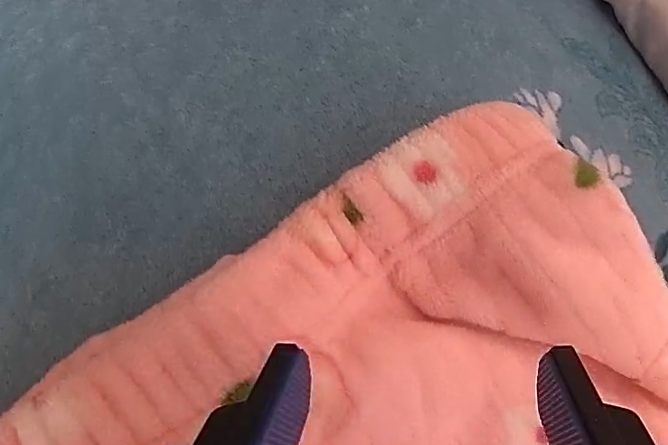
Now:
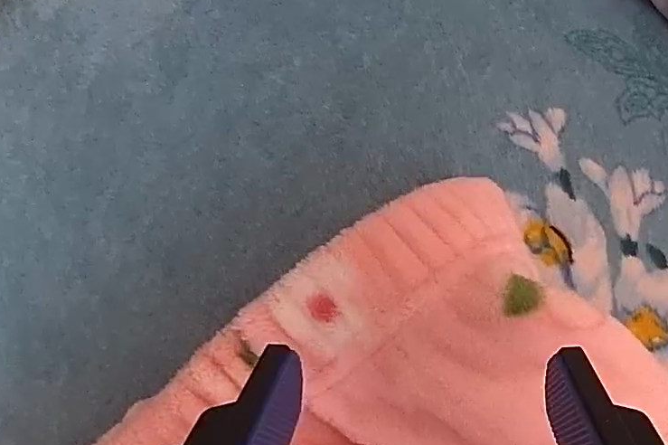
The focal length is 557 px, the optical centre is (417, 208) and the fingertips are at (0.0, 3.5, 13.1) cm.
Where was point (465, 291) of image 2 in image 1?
[545, 167]
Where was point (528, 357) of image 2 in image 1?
[594, 232]
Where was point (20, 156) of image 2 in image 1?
[106, 24]
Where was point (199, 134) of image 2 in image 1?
[283, 44]
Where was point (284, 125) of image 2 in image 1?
[355, 54]
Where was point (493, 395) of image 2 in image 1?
[566, 262]
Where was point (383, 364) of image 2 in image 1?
[476, 223]
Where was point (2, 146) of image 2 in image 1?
[87, 11]
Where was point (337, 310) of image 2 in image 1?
[441, 174]
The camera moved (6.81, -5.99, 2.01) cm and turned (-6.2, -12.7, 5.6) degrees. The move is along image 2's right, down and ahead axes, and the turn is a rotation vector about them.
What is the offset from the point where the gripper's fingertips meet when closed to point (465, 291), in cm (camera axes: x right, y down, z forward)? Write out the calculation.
Match in image 1: (545, 167)
Lens distortion: small
Without the rotation = (545, 167) rotated by (6.2, 12.7, -5.6) degrees = (679, 80)
Parallax in x = 679 - 465 = 214 px
Pixels from centre = 679 - 417 = 262 px
Depth = (focal length · move right - pixels from centre · move ahead) / parallax = (557 · 6.81 - 262 · 2.01) / 214 = (3793.17 - 526.62) / 214 = 3266.55 / 214 = 15.3 cm
Right of the camera = (x - centre x) · depth / focal length = (465 - 417) · 15.3 / 557 = 1.3 cm
Down from the camera = (y - centre y) · depth / focal length = (291 - 208) · 15.3 / 557 = 2.3 cm
From the fingertips = (right, down, depth) - fingertips = (1.3, 2.3, 15.3) - (0.0, 3.5, 13.1) = (1.3, -1.2, 2.2) cm
Between the fingers? no
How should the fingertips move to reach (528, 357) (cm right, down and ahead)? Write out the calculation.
Match in image 1: (594, 232)
Lens distortion: small
Without the rotation = (594, 232) rotated by (6.2, 12.7, -5.6) degrees = (742, 145)
Parallax in x = 742 - 528 = 214 px
Pixels from centre = 742 - 417 = 325 px
Depth = (focal length · move right - pixels from centre · move ahead) / parallax = (557 · 6.81 - 325 · 2.01) / 214 = (3793.17 - 653.25) / 214 = 3139.92 / 214 = 14.7 cm
Right of the camera ≈ 3.0 cm
Down from the camera ≈ 4.1 cm
From the fingertips = (right, down, depth) - fingertips = (3.0, 4.1, 14.7) - (0.0, 3.5, 13.1) = (3.0, 0.6, 1.6) cm
Between the fingers? maybe
